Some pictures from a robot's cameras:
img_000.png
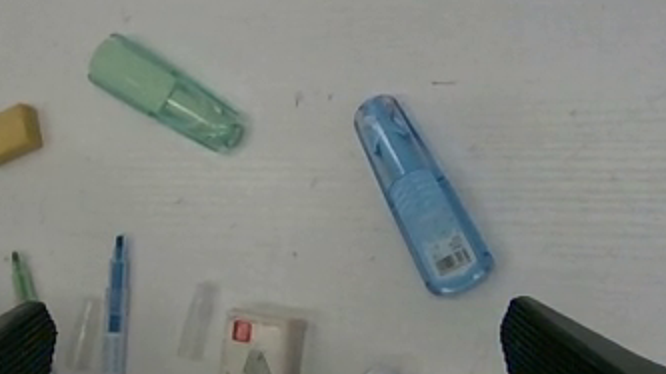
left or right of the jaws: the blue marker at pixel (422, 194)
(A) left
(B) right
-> B
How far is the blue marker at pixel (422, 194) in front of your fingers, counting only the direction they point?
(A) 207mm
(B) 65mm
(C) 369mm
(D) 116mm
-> D
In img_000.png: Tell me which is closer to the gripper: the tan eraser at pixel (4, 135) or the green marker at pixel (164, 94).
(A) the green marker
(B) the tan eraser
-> A
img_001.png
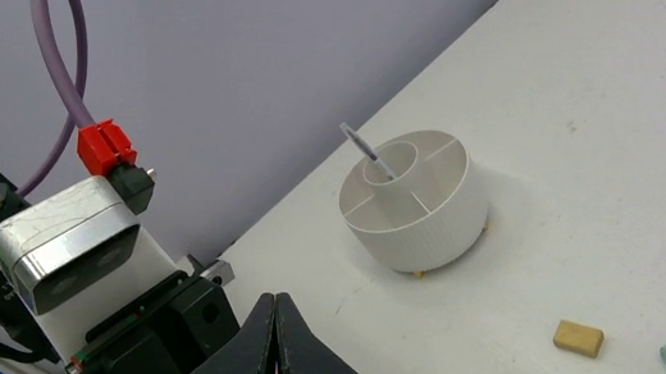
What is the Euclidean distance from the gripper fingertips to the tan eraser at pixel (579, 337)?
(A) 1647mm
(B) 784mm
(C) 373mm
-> C
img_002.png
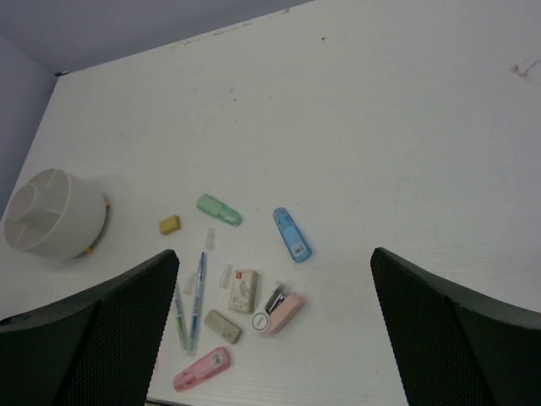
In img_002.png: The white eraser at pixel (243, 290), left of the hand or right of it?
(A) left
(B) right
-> A
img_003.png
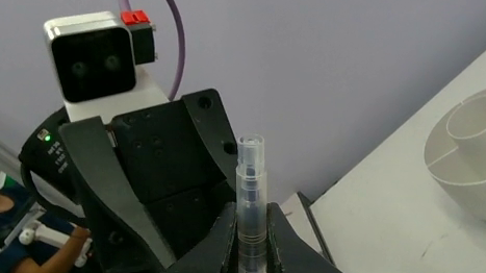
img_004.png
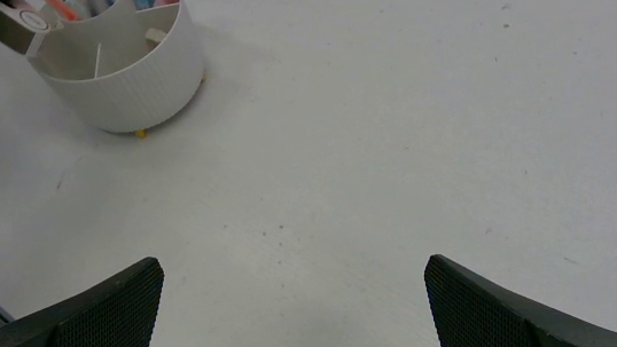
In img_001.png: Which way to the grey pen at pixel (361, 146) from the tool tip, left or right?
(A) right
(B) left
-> A
